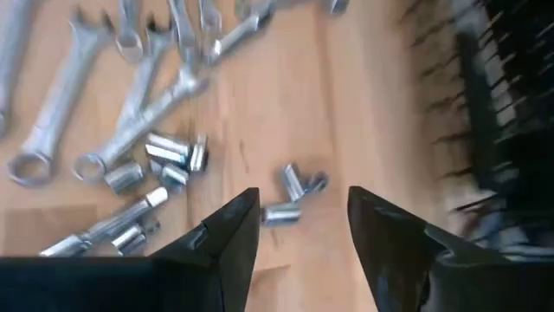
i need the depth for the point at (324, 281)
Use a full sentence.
The image puts the point at (324, 281) at a depth of 22 cm.
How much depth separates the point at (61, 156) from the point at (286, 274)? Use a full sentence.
How much farther the point at (286, 274) is than the point at (61, 156) from the camera: 4 cm.
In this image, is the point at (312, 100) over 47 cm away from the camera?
No
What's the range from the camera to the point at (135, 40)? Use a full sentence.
Looking through the camera, the point at (135, 40) is about 20 cm away.
